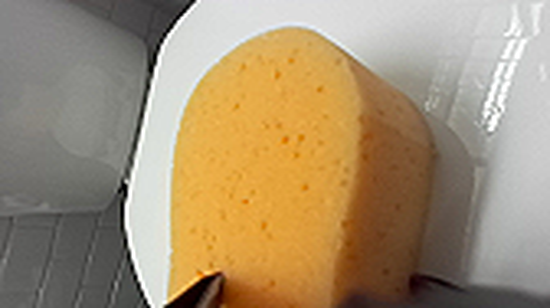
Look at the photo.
<question>Estimate how far from the lens pixel (116, 214) is. Answer in cm.</question>
<answer>71.5 cm</answer>
<question>How far off is pixel (178, 37) from whoever took this picture? Answer in cm.</question>
<answer>38.5 cm</answer>
<question>What's the spatial distance between pixel (99, 260) and pixel (116, 214)? Answer in cm.</question>
<answer>12.4 cm</answer>
